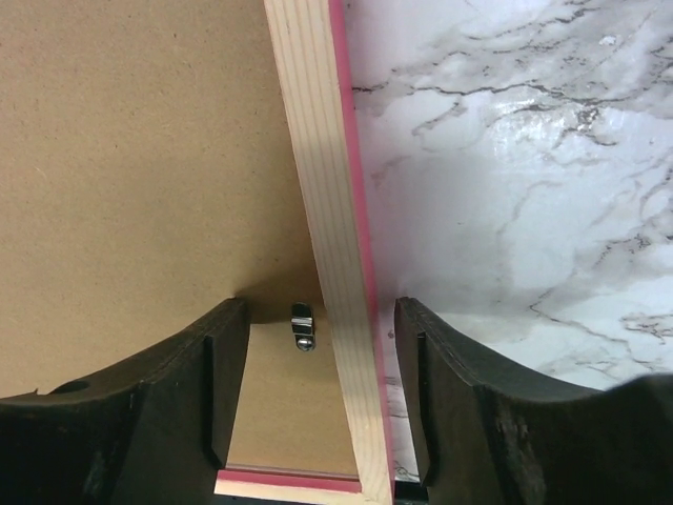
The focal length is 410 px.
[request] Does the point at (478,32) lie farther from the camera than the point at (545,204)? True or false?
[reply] false
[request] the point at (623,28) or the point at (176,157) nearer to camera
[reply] Checking the point at (623,28) against the point at (176,157), the one with less depth is the point at (623,28).
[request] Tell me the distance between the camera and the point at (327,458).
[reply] The distance from the camera to the point at (327,458) is 21.3 centimetres.
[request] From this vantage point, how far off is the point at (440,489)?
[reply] The estimated depth of the point at (440,489) from the camera is 9.1 centimetres.
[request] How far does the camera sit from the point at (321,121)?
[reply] The estimated depth of the point at (321,121) from the camera is 10.9 centimetres.
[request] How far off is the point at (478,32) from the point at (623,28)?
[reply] The distance separating the point at (623,28) and the point at (478,32) is roughly 3.4 centimetres.
